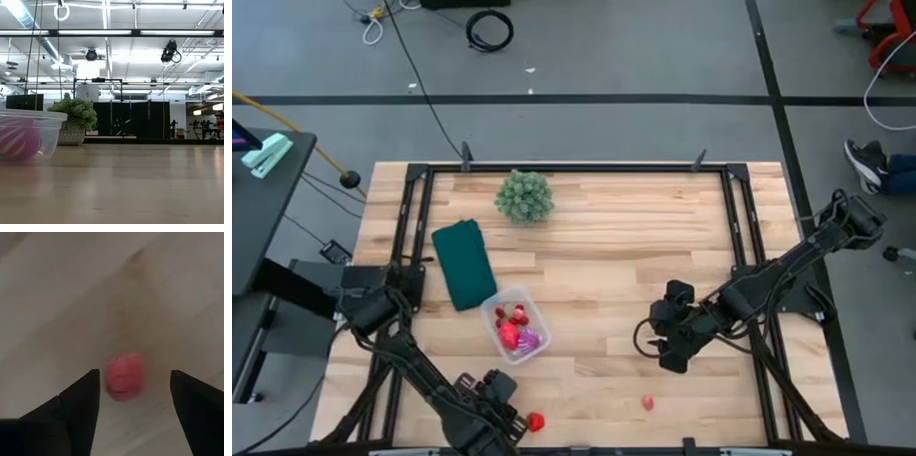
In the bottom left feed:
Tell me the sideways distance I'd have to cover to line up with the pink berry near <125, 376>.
0.6 cm left, approximately.
